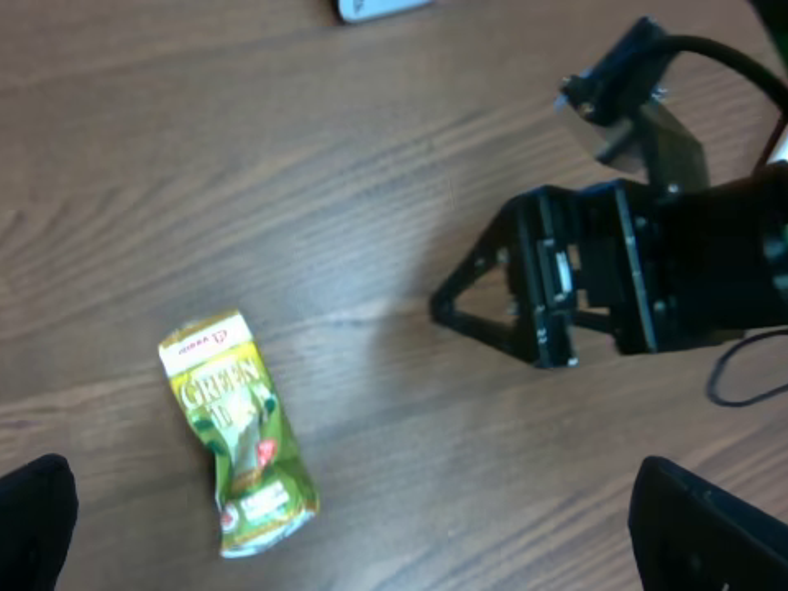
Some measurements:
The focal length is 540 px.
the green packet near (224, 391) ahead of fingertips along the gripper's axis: 0.177 m.
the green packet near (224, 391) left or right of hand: Left.
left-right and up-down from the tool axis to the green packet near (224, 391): Left 0.068 m and down 0.108 m.
